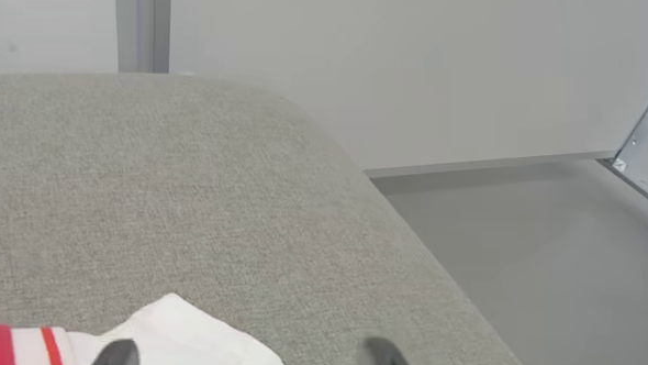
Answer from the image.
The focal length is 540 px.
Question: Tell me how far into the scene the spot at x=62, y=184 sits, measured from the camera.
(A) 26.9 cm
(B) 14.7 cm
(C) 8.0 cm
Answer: A

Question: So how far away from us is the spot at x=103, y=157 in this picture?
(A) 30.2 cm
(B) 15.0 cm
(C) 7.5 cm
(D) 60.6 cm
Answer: A

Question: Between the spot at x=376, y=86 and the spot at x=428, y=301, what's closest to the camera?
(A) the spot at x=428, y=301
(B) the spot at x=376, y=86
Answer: A

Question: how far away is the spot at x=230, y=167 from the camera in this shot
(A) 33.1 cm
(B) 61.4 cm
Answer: A

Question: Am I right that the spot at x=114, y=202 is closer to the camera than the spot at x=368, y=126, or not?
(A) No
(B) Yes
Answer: B

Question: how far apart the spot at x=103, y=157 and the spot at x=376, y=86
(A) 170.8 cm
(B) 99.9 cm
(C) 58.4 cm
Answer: C

